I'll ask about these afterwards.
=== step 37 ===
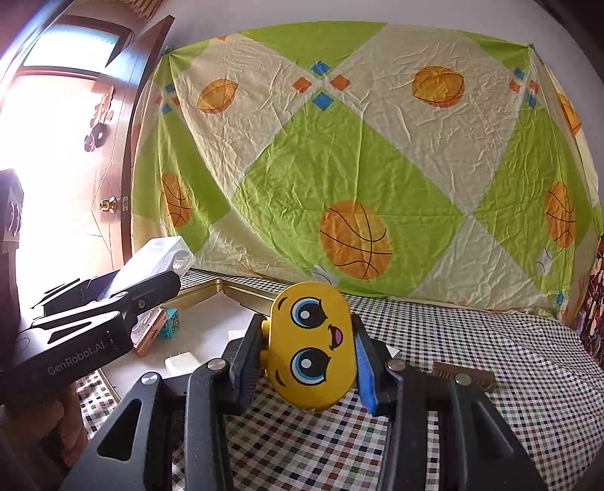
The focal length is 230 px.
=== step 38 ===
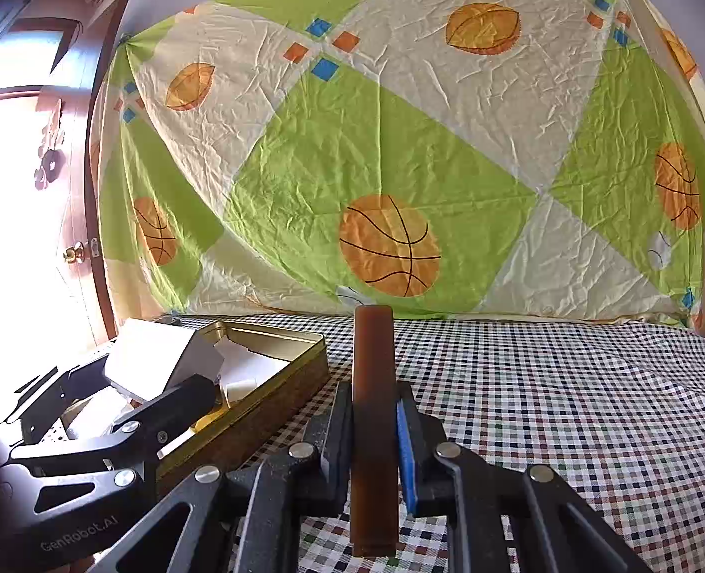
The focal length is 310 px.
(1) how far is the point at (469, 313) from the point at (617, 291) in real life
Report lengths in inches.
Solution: 10.4 in
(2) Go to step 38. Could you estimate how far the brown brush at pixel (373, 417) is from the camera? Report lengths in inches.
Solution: 3.8 in
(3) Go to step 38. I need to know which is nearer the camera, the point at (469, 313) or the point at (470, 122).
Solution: the point at (470, 122)
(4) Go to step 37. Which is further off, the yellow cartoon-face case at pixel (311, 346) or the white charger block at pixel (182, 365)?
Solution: the white charger block
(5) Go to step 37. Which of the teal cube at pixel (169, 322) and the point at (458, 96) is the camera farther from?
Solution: the point at (458, 96)
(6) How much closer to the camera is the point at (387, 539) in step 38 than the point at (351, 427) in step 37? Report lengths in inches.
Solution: 4.0 in
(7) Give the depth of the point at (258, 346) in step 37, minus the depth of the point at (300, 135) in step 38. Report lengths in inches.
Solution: -13.8 in
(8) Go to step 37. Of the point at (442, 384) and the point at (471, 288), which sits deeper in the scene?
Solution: the point at (471, 288)
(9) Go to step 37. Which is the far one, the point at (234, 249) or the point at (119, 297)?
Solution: the point at (234, 249)
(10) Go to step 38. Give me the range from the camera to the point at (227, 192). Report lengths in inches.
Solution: 19.9 in
